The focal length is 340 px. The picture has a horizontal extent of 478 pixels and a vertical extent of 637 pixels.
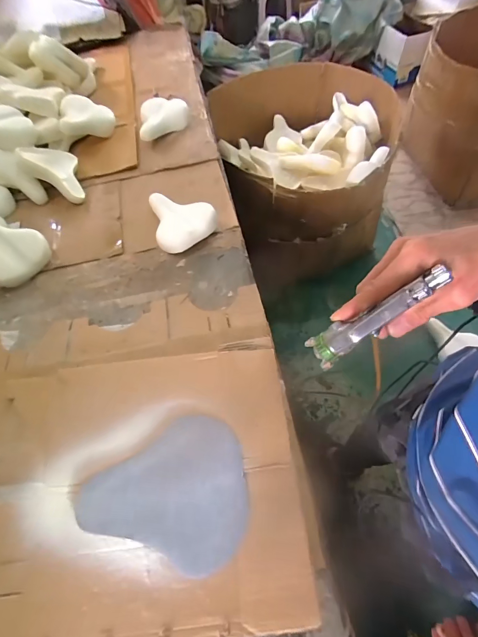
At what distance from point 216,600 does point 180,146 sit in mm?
1371

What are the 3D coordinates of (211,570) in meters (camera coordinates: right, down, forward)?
(-0.046, 0.423, 0.562)

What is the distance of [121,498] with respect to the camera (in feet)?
2.029

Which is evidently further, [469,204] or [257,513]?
[469,204]

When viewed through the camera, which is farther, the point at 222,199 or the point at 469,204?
the point at 469,204

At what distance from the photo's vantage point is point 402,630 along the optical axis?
1.085m

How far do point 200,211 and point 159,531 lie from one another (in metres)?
0.823

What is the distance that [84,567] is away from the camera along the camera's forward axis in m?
0.577

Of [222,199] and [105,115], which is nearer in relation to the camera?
[222,199]

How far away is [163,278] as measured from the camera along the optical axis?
92.4cm

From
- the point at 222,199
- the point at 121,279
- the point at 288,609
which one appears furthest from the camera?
the point at 222,199

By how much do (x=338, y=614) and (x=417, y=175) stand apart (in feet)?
7.894

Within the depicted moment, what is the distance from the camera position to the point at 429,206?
1996 mm

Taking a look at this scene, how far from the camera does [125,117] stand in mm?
1423

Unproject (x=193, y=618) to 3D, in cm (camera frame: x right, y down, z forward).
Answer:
(-7.2, 47.5, 53.1)

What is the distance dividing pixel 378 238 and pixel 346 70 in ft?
2.974

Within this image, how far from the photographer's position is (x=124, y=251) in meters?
1.019

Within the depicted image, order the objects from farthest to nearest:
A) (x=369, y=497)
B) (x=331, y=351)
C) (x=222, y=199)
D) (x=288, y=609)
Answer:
(x=369, y=497) > (x=222, y=199) > (x=288, y=609) > (x=331, y=351)

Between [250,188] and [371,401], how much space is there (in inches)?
40.70

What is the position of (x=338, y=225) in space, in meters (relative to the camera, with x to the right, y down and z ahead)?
(0.432, -0.406, 1.459)

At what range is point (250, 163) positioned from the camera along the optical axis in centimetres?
154.4

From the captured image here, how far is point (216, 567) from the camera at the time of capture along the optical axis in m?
0.564

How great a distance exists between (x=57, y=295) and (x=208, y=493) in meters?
0.684
